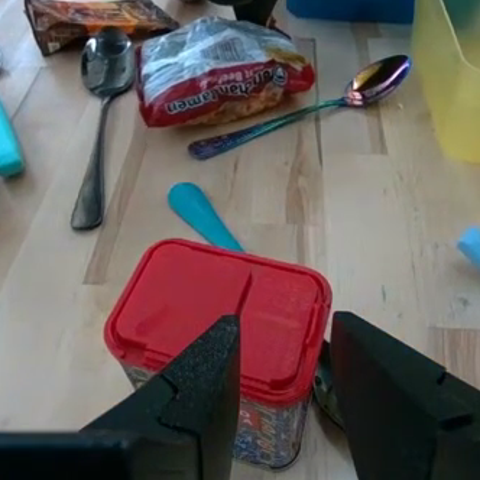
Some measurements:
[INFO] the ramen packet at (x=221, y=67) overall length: 4.7 inches
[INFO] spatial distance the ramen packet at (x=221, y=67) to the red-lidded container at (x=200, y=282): 8.0 inches
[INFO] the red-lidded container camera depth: 5.9 inches
